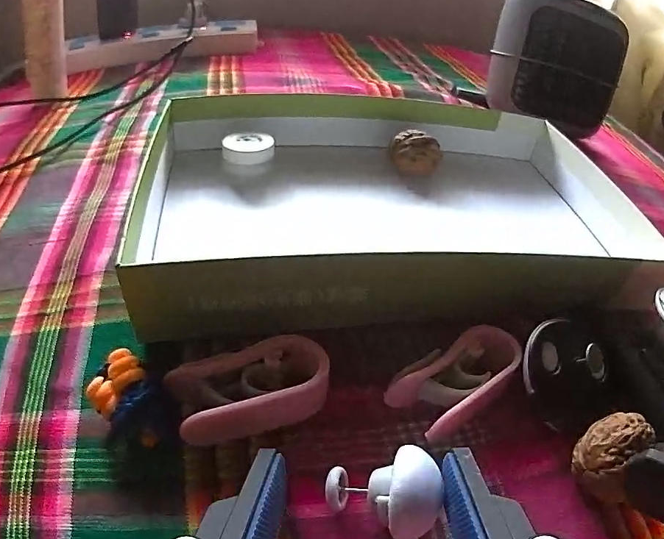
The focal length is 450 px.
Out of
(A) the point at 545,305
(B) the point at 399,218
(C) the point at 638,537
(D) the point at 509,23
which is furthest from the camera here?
(D) the point at 509,23

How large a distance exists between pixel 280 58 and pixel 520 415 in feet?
1.316

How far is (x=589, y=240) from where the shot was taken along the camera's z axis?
0.233 m

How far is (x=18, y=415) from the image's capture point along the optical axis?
0.123 meters

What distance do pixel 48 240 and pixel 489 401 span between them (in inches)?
8.01

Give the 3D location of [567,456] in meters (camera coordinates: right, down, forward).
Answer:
(0.081, 0.062, 0.131)

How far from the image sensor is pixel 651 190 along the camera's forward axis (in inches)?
12.83

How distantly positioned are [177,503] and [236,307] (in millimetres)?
65

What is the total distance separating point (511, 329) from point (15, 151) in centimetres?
32.7

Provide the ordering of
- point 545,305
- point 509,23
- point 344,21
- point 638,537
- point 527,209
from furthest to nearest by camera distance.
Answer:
point 344,21 > point 509,23 > point 527,209 > point 545,305 > point 638,537

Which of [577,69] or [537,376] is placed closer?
[537,376]

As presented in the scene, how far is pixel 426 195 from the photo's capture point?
24.0 cm

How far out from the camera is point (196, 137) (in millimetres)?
248

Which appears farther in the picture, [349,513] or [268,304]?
[268,304]

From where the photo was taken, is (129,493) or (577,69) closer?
(129,493)

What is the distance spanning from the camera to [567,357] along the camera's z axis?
0.140 m

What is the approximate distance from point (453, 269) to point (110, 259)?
14.0 cm

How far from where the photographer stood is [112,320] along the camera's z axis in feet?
0.516

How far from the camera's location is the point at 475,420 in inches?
5.54

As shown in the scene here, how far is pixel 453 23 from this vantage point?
602 mm

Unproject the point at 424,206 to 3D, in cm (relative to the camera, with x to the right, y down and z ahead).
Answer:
(4.7, -3.4, 23.1)

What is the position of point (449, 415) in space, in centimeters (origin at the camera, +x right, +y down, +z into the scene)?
(3.4, 4.2, 12.4)

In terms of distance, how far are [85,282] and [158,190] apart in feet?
0.182
